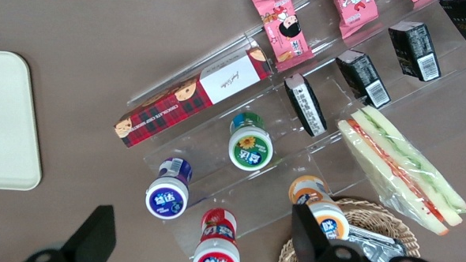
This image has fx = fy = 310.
Could you work out how far sideways the hand needs to shift to line up with the sandwich at 400,166?
=> 0.203 meters to the right
The sandwich at 400,166: still ahead of the fingertips after they advance 0.079 meters in the direction they face? (Y/N)
=> Y
